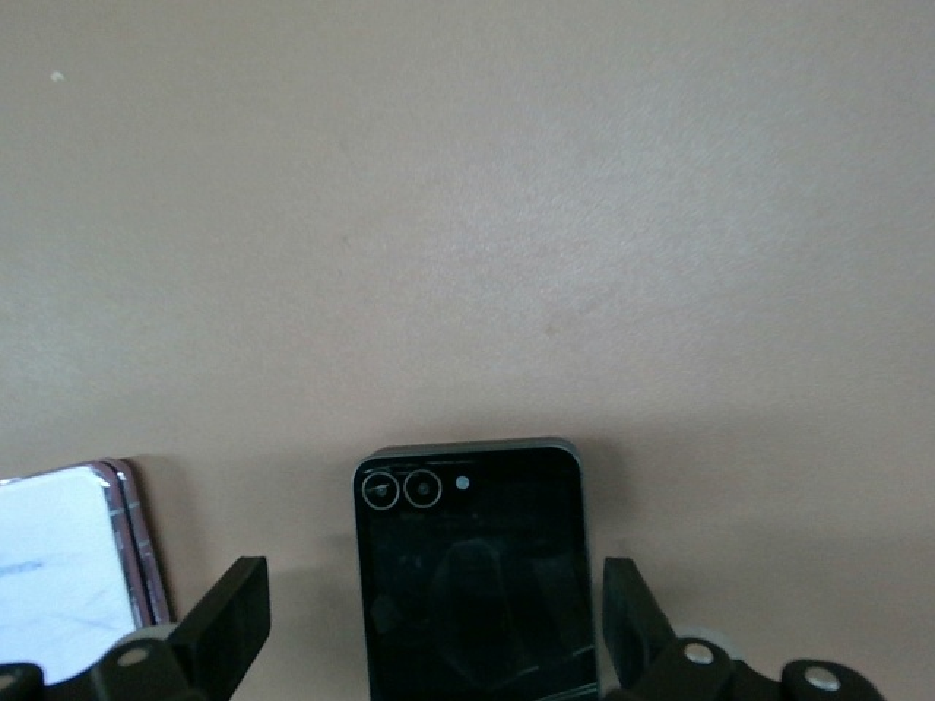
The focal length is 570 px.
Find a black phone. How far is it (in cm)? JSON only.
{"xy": [471, 577], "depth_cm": 17.1}
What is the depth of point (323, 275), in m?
0.191
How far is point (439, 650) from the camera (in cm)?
17.3
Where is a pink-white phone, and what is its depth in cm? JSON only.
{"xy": [66, 562], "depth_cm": 18.6}
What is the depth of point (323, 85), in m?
0.189
